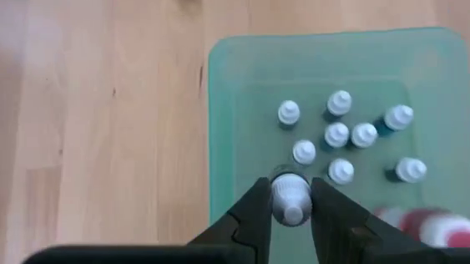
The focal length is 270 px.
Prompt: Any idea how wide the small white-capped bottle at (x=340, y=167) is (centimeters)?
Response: about 1.9 centimetres

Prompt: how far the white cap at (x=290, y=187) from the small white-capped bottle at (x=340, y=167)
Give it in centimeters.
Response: about 11.8 centimetres

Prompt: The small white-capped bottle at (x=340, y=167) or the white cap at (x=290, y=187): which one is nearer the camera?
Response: the white cap

